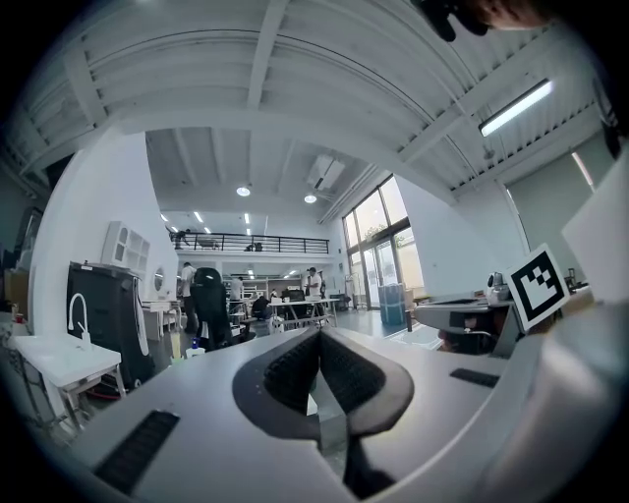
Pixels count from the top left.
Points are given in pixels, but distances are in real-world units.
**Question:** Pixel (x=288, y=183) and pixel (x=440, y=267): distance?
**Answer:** Around 6.77 m

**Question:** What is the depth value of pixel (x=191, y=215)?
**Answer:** Around 6.45 m

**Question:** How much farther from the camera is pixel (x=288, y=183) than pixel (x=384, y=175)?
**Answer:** Around 2.18 m

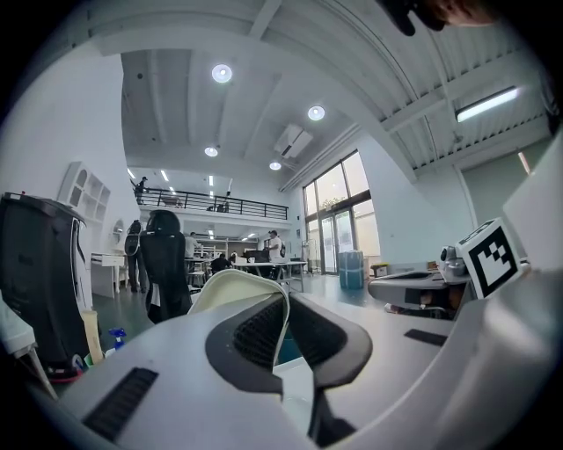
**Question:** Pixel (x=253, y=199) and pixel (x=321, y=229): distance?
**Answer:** Around 3.89 m

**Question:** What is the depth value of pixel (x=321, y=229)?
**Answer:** Around 5.48 m

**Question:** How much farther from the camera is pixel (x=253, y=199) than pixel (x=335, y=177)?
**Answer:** Around 2.00 m

